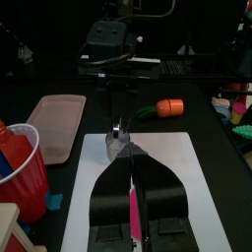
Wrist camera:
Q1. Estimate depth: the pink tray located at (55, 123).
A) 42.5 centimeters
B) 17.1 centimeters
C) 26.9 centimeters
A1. A

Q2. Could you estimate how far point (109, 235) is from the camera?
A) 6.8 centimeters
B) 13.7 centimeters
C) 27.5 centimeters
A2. A

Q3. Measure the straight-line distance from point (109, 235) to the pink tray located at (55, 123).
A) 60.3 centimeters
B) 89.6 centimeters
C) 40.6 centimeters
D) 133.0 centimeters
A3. C

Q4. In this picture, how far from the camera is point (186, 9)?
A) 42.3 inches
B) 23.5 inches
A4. B

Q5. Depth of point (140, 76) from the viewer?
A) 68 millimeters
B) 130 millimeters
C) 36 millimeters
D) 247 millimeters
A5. D

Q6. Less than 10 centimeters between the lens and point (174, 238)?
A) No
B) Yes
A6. B

